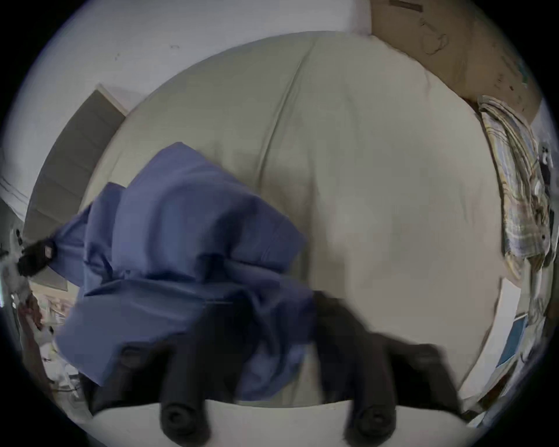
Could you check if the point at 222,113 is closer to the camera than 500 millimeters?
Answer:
Yes.
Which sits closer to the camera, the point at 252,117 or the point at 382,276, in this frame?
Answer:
The point at 382,276.
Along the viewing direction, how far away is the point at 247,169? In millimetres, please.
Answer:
148 millimeters.
